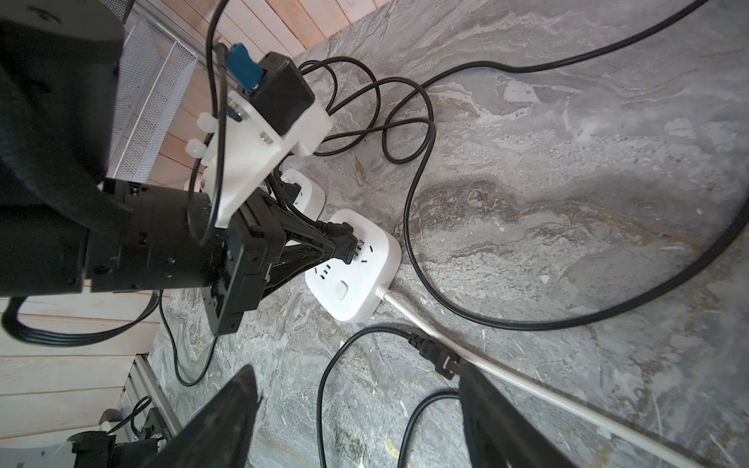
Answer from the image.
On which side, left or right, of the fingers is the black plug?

From what I can see, right.

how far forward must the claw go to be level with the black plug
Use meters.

Around 0.074 m forward.

